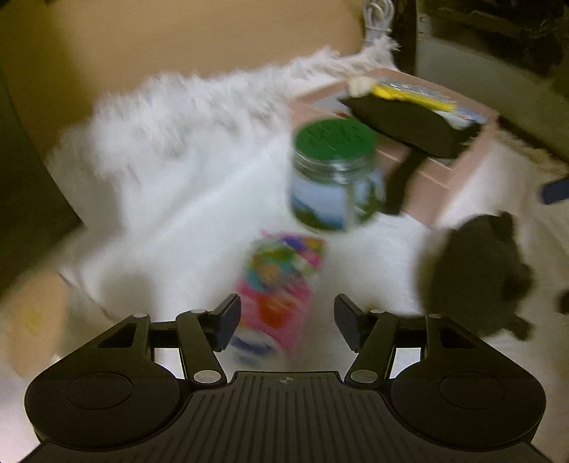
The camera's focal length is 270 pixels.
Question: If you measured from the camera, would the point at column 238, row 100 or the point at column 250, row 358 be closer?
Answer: For the point at column 238, row 100 versus the point at column 250, row 358, closer to the camera is the point at column 250, row 358.

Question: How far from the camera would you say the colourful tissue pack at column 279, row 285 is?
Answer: The colourful tissue pack at column 279, row 285 has a depth from the camera of 19.8 centimeters.

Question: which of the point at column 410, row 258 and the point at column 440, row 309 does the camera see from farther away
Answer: Of the pair the point at column 410, row 258 and the point at column 440, row 309, the one farther out is the point at column 410, row 258.

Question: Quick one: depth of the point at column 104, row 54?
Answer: The point at column 104, row 54 sits 18.2 centimeters from the camera.

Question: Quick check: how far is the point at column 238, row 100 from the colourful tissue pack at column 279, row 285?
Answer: Taking depth into account, the point at column 238, row 100 and the colourful tissue pack at column 279, row 285 are 21.8 centimeters apart.

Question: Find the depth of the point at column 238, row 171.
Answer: The camera is separated from the point at column 238, row 171 by 28.6 centimeters.

